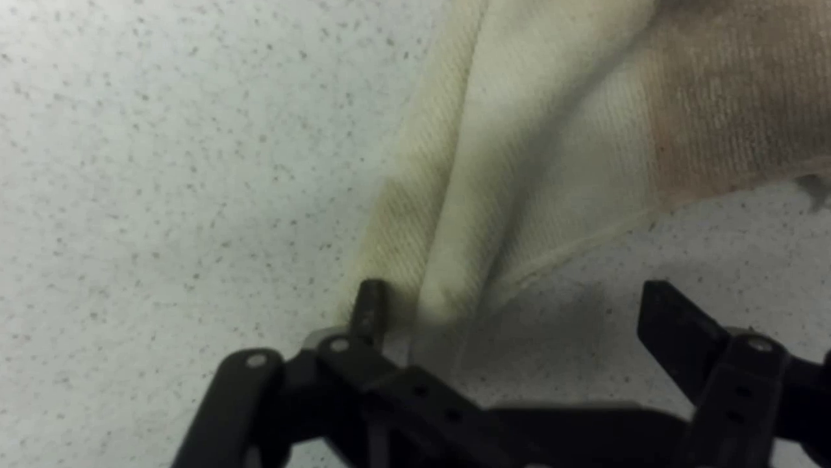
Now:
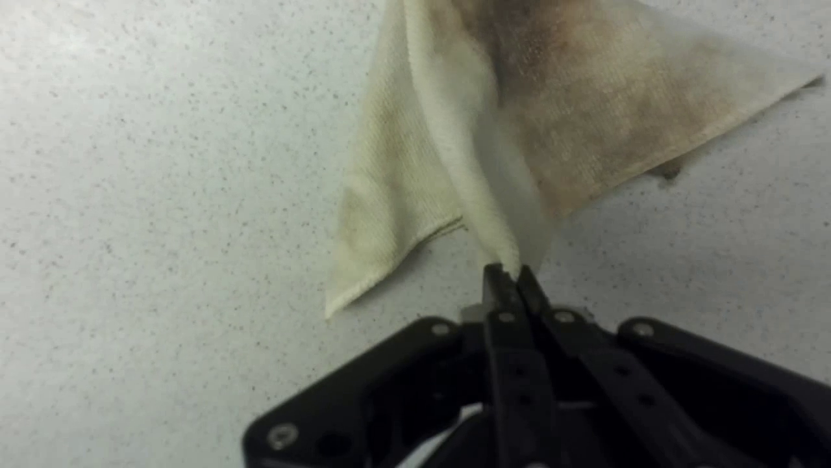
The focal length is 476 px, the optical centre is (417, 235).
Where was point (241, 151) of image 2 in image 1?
[225, 128]
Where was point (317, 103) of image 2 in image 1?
[359, 55]
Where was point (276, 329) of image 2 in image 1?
hidden
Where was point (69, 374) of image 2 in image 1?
out of view
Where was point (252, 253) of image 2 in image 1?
[235, 292]
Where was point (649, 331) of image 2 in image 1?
on the gripper
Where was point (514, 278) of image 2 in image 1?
on the gripper
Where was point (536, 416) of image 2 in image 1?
on the gripper
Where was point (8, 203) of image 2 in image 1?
out of view
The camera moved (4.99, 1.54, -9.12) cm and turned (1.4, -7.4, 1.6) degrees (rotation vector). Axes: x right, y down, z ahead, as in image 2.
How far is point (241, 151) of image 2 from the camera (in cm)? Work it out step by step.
Same point in image 1: (225, 128)
Lens distortion: small
With the camera's turn undone = (225, 128) rotated by (-1.4, 7.4, -1.6) degrees = (291, 149)
Shift in x = 291 - 241 = 50 px
Pixels from centre = 291 - 417 = -126 px
Depth = (focal length * move right - pixels from centre * move ahead) / shift = (476 * 4.99 - (-126) * (-9.12)) / 50 = (2375.24 - 1149.12) / 50 = 1226.12 / 50 = 24.5 cm
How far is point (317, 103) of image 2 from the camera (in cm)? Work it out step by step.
Same point in image 1: (359, 55)
Lens distortion: small
With the camera's turn undone = (359, 55) rotated by (-1.4, 7.4, -1.6) degrees = (416, 70)
Shift in x = 416 - 317 = 99 px
Pixels from centre = 416 - 417 = -1 px
Depth = (focal length * move right - pixels from centre * move ahead) / shift = (476 * 4.99 - (-1) * (-9.12)) / 99 = (2375.24 - 9.12) / 99 = 2366.12 / 99 = 23.9 cm
